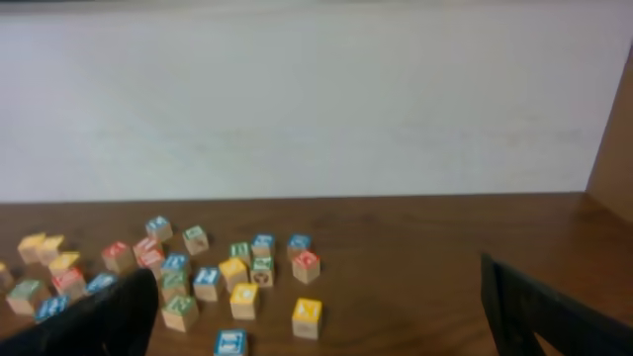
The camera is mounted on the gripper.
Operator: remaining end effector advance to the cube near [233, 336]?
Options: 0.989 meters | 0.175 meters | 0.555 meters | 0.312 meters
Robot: 0.175 meters
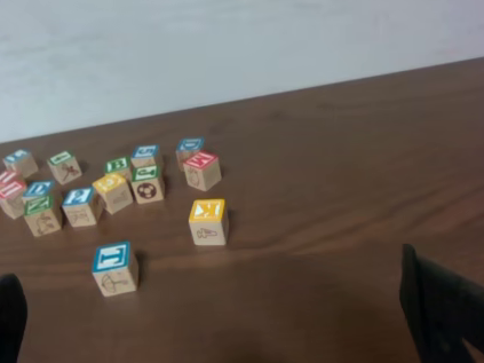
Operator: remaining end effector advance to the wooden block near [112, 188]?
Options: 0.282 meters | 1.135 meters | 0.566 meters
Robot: 0.282 meters
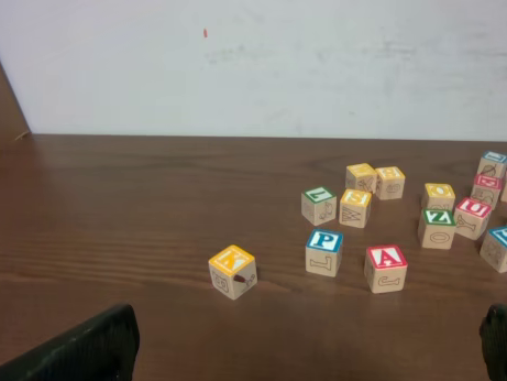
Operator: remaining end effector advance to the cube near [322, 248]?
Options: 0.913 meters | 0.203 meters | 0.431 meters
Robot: 0.203 meters
